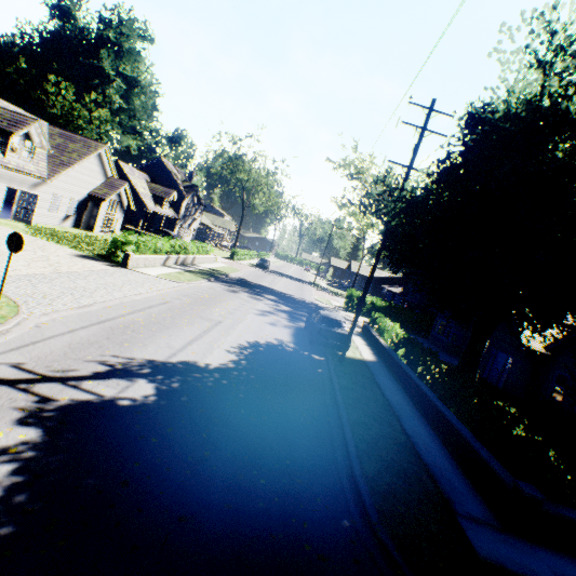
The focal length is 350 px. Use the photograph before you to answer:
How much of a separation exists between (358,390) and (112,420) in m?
8.55

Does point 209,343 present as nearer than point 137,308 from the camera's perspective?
Yes

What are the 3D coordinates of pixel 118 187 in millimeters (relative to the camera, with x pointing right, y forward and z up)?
(-15655, 31857, 9309)

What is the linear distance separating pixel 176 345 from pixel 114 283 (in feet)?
22.2

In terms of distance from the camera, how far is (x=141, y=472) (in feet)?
18.3

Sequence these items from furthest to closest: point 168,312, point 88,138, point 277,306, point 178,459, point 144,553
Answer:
point 88,138
point 277,306
point 168,312
point 178,459
point 144,553

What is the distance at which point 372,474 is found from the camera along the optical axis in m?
7.57

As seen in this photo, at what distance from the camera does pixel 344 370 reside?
578 inches

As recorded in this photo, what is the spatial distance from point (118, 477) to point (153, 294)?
1236 centimetres

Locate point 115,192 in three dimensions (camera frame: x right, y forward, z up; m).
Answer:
(-15.63, 31.22, 8.63)

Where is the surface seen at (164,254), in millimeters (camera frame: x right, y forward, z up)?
(-9447, 26623, 2589)

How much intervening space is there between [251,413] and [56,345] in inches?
203

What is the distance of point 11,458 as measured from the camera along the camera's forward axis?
5029mm

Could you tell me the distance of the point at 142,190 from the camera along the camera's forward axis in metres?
43.2

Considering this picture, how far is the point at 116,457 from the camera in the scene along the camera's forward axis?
5.71 meters

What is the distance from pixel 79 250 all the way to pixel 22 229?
4.27 m

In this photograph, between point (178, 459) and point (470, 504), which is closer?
point (178, 459)

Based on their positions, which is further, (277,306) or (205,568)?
(277,306)

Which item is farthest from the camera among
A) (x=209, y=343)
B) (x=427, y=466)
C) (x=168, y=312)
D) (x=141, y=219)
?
(x=141, y=219)

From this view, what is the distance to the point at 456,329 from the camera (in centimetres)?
3586

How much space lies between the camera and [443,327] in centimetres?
3578

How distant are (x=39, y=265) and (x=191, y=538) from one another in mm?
14880

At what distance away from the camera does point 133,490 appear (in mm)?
5202
